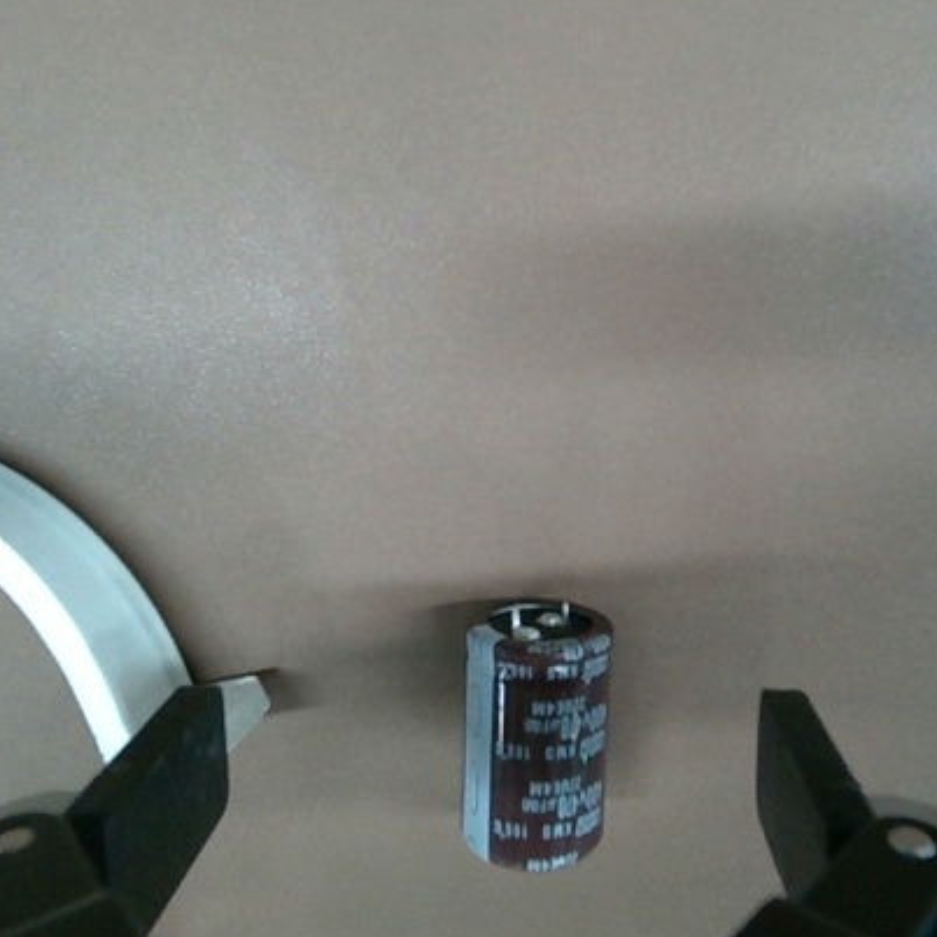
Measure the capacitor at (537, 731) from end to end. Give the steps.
Real size ~ 5.2 cm
Edges: (535, 870), (540, 602)
Apparent size = sqrt((540 - 535)**2 + (870 - 602)**2) = 268 px
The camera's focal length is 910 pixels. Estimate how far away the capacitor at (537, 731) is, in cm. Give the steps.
Depth = focal length * real size / apparent size = 910 * 5.2 / 268 = 17.7 cm
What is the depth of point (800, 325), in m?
0.192
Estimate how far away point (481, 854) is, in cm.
17.9
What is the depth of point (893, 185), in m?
0.188
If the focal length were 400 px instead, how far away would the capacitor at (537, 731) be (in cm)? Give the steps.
Depth = focal length * real size / apparent size = 400 * 5.2 / 268 = 7.8 cm
